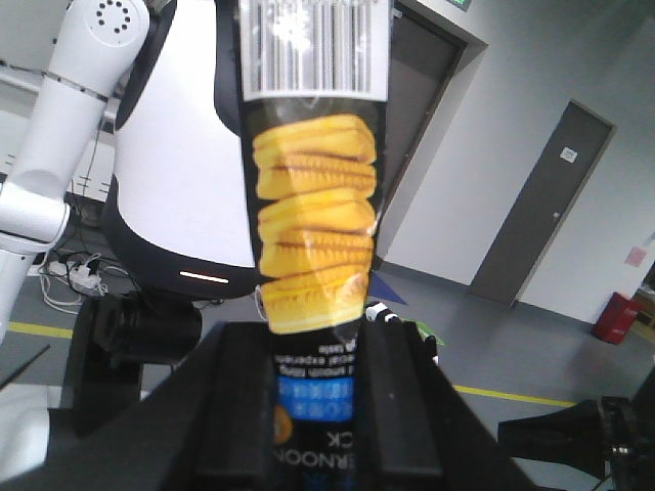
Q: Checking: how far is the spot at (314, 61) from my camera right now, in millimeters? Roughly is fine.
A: 82 mm.
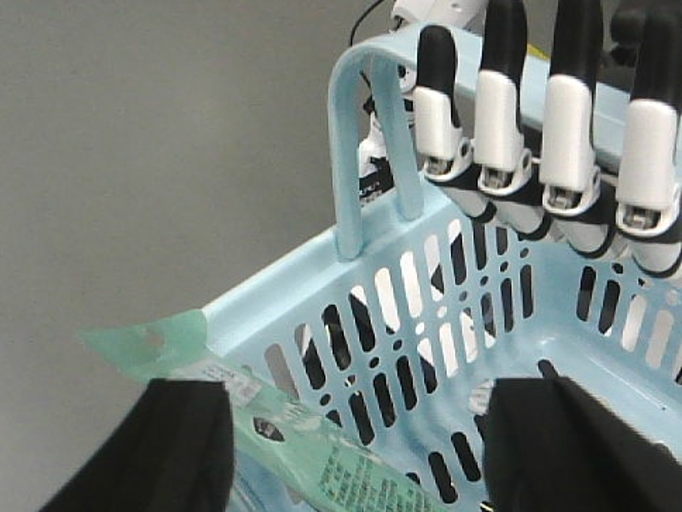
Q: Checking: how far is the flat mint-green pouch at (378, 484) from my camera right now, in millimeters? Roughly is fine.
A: 305 mm.
